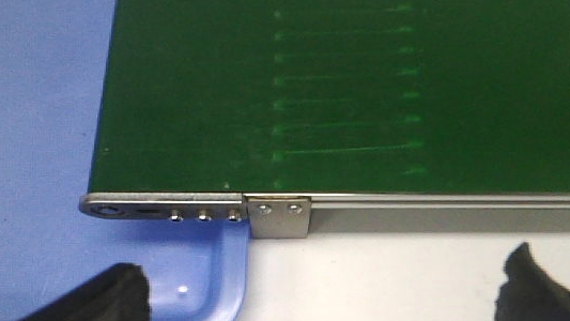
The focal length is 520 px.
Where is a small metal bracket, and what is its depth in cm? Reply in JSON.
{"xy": [278, 217], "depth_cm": 28.9}
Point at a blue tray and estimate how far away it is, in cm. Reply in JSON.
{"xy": [41, 128], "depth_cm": 33.9}
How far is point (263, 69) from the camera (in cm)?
29.3
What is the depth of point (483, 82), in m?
0.300
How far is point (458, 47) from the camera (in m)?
0.307
